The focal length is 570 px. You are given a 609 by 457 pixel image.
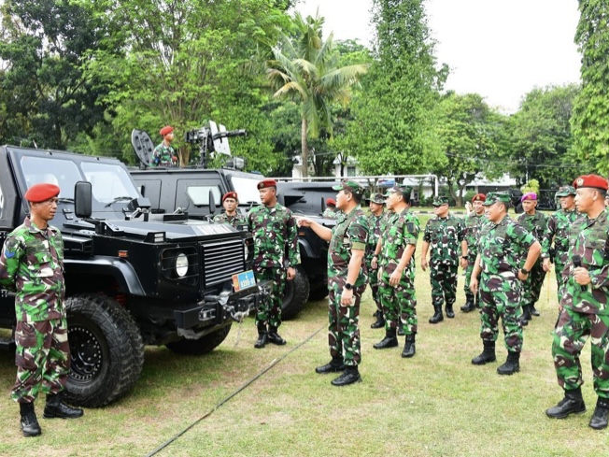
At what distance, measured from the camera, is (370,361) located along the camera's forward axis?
557 cm

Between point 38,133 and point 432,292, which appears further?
point 38,133

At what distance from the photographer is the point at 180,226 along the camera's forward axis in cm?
449

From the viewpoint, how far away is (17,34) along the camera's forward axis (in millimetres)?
25111

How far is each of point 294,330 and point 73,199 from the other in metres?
3.09

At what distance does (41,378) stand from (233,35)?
14.1 meters

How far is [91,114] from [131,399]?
23474 mm

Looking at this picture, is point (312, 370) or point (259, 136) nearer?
point (312, 370)

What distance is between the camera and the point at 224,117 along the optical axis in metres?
18.0

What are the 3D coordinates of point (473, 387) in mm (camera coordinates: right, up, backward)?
(1420, -1337, -4779)

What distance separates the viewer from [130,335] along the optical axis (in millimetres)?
4197

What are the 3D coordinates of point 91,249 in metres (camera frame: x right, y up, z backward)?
(-1.59, -0.16, -4.26)

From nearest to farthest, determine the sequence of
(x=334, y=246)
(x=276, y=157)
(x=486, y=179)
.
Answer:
(x=334, y=246)
(x=276, y=157)
(x=486, y=179)

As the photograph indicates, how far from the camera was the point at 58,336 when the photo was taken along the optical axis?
156 inches

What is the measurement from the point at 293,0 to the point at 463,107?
23.8m

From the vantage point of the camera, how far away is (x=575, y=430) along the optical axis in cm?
387

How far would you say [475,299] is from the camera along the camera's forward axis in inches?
317

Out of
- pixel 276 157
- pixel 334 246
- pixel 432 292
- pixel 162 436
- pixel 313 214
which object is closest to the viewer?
pixel 162 436

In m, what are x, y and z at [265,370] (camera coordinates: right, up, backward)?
(-0.36, -1.31, -5.25)

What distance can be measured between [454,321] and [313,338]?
2.16 metres

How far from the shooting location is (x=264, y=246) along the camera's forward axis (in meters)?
5.88

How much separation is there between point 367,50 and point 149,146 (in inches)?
651
